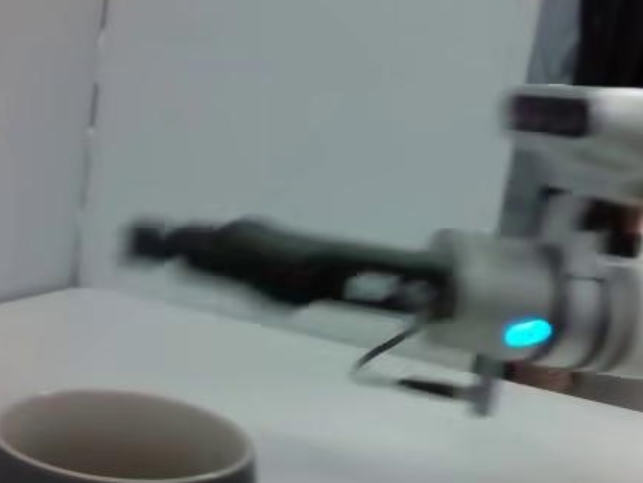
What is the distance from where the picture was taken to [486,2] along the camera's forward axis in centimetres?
78.2

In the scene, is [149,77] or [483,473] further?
[149,77]

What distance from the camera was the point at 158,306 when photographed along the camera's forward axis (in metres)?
0.86

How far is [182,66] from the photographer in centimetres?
85.1

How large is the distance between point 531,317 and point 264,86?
1.608ft

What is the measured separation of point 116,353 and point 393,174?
29.5cm

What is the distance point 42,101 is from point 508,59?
40.6 centimetres

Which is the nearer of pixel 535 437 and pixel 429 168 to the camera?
pixel 535 437

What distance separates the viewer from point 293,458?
0.52 metres

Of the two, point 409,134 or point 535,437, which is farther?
point 409,134

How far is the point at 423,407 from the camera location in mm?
672

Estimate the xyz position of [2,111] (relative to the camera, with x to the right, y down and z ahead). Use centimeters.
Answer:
(-26.7, -10.9, 75.1)

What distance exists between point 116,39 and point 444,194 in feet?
1.12

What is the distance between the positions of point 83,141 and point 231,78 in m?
0.16

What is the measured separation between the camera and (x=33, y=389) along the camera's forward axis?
56.0 cm

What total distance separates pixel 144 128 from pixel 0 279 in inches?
7.79

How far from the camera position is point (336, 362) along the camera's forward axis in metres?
0.76

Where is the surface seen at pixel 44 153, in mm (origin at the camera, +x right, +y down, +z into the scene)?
(-254, -81, 823)

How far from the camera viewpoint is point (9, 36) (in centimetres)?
74.2

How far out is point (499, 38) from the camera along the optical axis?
783 mm

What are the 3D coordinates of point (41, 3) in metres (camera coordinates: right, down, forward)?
(-0.241, -0.205, 0.776)
